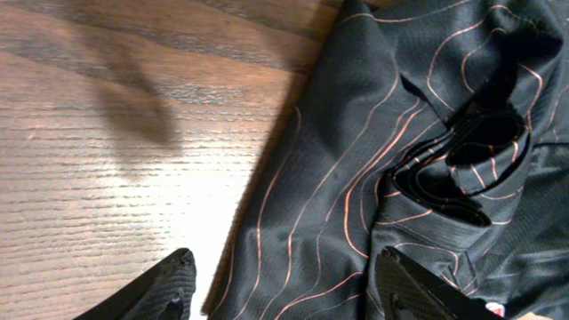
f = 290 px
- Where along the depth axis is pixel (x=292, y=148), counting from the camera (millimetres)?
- Approx. 132mm.
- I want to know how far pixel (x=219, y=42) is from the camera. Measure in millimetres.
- Approx. 111mm.
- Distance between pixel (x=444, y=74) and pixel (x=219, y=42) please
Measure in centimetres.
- Approx. 10.6cm.
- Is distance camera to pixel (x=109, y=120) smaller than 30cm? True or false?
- True.
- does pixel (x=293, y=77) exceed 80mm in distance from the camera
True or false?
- True.
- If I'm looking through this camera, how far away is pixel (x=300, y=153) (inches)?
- Approx. 5.2in.
